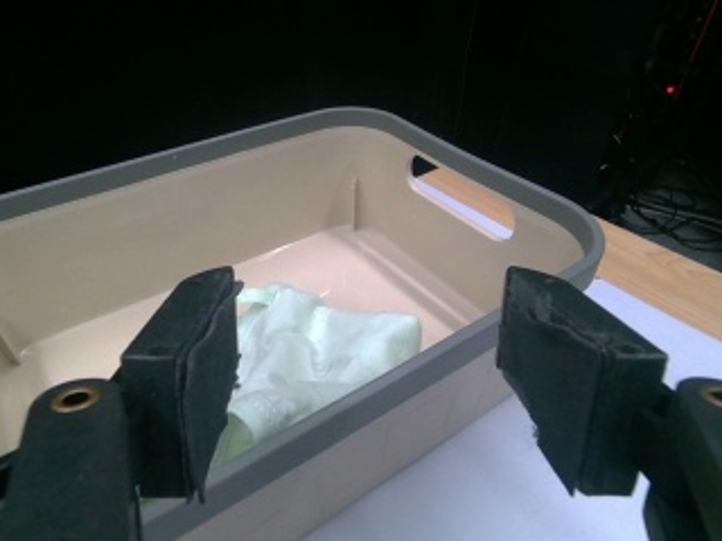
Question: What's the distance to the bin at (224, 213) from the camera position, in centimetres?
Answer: 30.2

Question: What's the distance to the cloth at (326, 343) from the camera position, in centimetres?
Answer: 22.5

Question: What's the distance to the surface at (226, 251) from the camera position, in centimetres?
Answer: 31.7

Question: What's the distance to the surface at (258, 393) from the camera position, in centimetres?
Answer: 14.6

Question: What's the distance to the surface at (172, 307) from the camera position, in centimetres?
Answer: 8.1

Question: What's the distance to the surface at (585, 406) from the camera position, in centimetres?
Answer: 7.4

